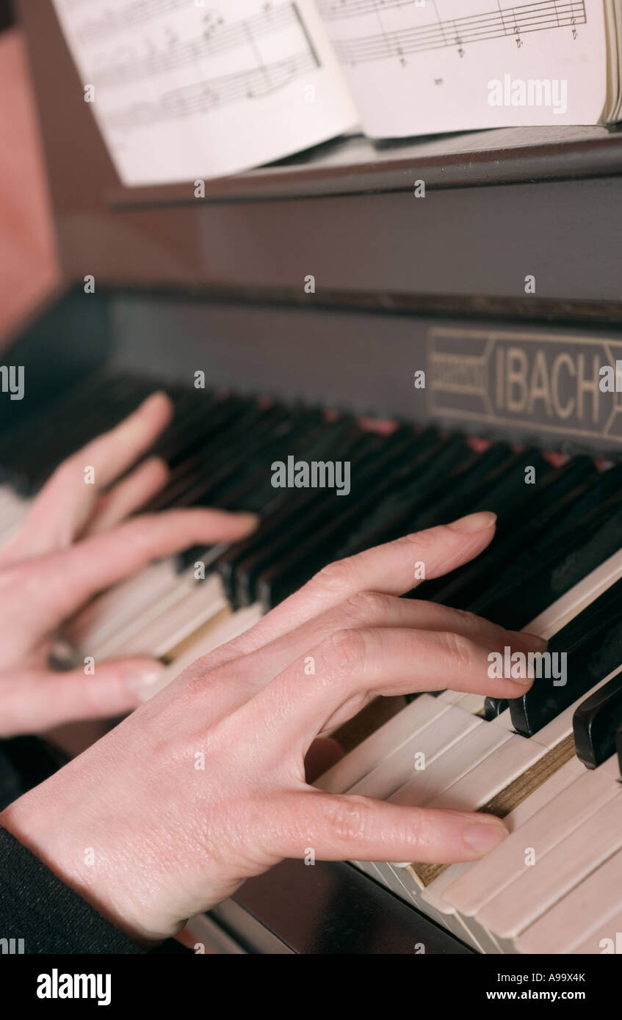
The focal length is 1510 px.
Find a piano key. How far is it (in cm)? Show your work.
Pixel: (347, 519)
Edges: (258, 591), (501, 444)
Size in the image = √((501 - 258)² + (591 - 444)²) = 284 px
Real size ≈ 7.9 cm
Distance from the camera = focal length · real size / size in the image = 1510 · 7.9 / 284 = 42.0 cm
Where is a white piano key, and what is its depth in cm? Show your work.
Pixel: (484, 792)
Edges: (443, 911), (529, 742)
Size in the image = √((529 - 443)² + (911 - 742)²) = 190 px
Real size ≈ 4.1 cm
Distance from the camera = focal length · real size / size in the image = 1510 · 4.1 / 190 = 32.6 cm
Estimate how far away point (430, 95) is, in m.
0.390
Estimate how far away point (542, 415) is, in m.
0.407
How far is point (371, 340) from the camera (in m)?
0.470
